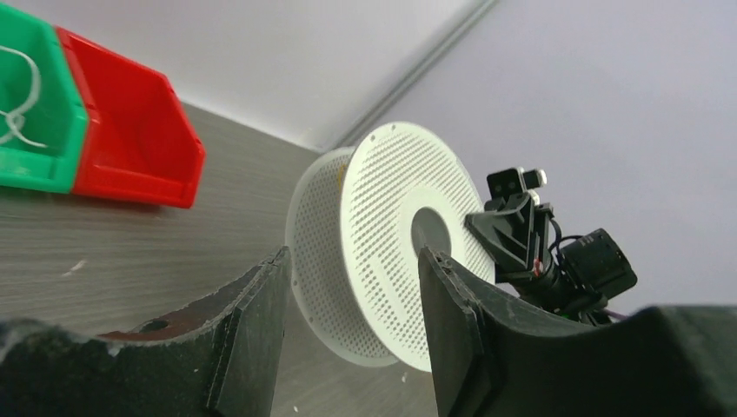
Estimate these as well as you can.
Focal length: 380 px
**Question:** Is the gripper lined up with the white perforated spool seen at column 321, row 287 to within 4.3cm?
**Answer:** No

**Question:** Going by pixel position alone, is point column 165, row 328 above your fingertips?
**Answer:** No

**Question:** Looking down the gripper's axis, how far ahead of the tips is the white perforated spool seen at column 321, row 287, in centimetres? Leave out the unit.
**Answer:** 4.0

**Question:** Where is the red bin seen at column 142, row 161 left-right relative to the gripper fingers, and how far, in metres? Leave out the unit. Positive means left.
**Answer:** +0.272

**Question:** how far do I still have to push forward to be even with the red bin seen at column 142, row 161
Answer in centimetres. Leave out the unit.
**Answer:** 25.6

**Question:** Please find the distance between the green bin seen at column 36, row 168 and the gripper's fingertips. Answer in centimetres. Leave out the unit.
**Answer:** 30.7

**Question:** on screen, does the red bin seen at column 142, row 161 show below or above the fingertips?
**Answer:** Above

